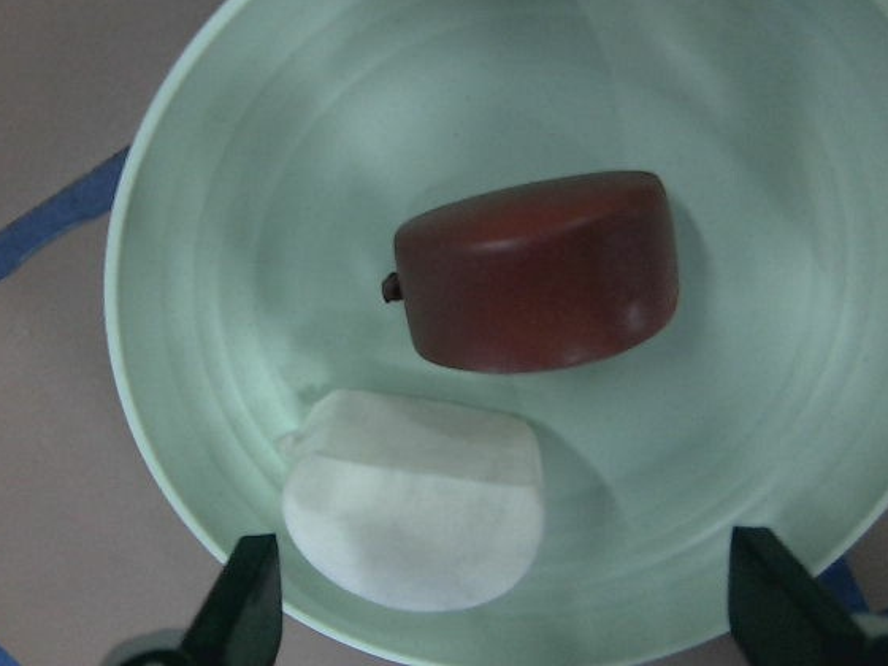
**Question:** Move the jaws to point at the small white rounded bun at 414,501: how far each way? Give it in cm. Answer in JSON. Positive means right and down.
**Answer:** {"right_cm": -1.9, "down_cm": -0.8}

**Question:** Tell me the distance from the viewpoint to the small white rounded bun at 414,501. Give it in cm. Answer in JSON.
**Answer:** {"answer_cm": 16.9}

**Question:** Euclidean distance, fingertips → the reddish-brown loaf-shaped bun at 539,270? Give it in cm. Answer in JSON.
**Answer:** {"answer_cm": 6.4}

